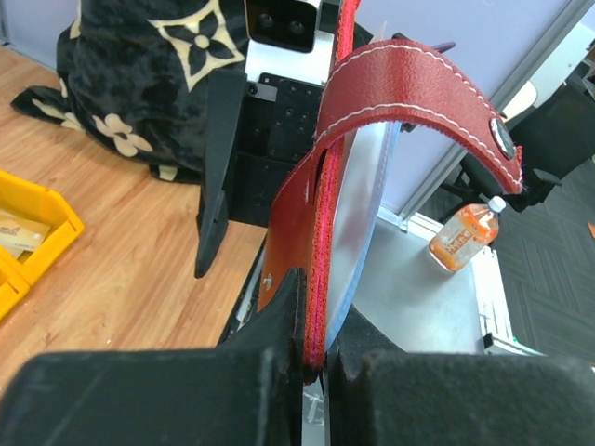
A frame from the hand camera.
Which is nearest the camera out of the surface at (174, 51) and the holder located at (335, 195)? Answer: The holder located at (335, 195), by the look of it.
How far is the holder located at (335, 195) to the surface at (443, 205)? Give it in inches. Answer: Somewhere around 110.6 inches.
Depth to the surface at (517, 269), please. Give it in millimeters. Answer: Roughly 2637 millimeters from the viewpoint.
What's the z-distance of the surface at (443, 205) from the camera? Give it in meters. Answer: Approximately 2.719 meters.
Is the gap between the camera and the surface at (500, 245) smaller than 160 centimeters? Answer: No.
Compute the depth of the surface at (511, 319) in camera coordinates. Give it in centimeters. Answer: Looks like 227.8 centimeters.
